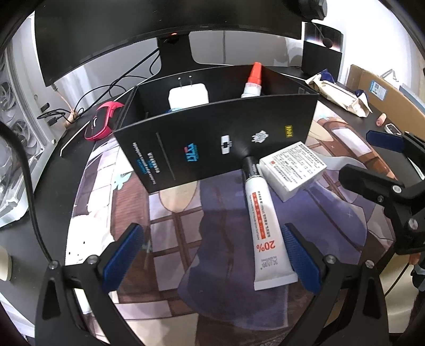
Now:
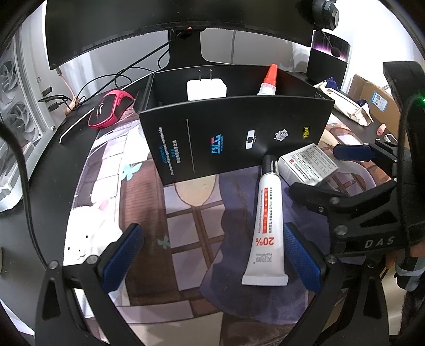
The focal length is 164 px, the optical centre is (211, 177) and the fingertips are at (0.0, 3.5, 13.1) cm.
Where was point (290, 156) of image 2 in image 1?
[271, 158]
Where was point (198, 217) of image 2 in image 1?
[177, 223]
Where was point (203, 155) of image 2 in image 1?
[181, 163]
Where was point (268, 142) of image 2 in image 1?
[248, 145]
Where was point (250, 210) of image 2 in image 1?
[229, 215]
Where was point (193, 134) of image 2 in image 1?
[167, 145]
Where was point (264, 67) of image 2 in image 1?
[247, 66]
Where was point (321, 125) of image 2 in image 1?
[306, 122]
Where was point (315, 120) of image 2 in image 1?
[299, 117]
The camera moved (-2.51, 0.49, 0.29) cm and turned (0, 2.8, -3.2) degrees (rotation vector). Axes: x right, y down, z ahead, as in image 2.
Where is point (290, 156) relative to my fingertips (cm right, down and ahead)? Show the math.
In image 1: (271, 158)
Lens distortion: too large to triangulate
Depth by eye ≈ 13.8 cm
Right of the camera ≈ 7.3 cm
Down from the camera ≈ -1.9 cm
Offset = (right, down, depth) − fingertips = (7.3, -1.9, 13.8) − (0.0, 3.5, 13.1) = (7.3, -5.4, 0.7) cm
Between the fingers? no
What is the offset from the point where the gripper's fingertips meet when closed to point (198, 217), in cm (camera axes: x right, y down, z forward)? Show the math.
In image 1: (177, 223)
Lens distortion: small
Corrected for the turn = (177, 223) rotated by (0, -2.8, 3.2) degrees = (166, 221)
Parallax in x = 166 − 198 = -32 px
Pixels from centre = 166 − 211 = -45 px
Depth = (focal length × move right − pixels from centre × move ahead) ÷ parallax = (164 × (-2.51) − (-45) × 0.29) ÷ (-32) = (-411.64 − (-13.05)) ÷ (-32) = -398.59 ÷ (-32) = 12.5 cm
Right of the camera = (x − centre x) × depth ÷ focal length = (198 − 211) × 12.5 ÷ 164 = -1.0 cm
Down from the camera = (y − centre y) × depth ÷ focal length = (217 − 177) × 12.5 ÷ 164 = 3.0 cm
Offset = (right, down, depth) − fingertips = (-1.0, 3.0, 12.5) − (0.0, 3.5, 13.1) = (-1.0, -0.5, -0.6) cm
Between the fingers? yes
